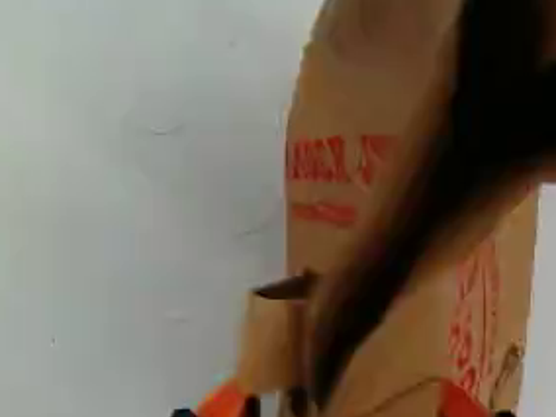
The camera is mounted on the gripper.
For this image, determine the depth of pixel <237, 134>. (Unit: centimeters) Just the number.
37.8
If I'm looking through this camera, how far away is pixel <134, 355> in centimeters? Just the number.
42.0
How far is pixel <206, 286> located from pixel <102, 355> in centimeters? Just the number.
11.9
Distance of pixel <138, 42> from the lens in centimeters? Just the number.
37.9
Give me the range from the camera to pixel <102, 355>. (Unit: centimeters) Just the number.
42.4
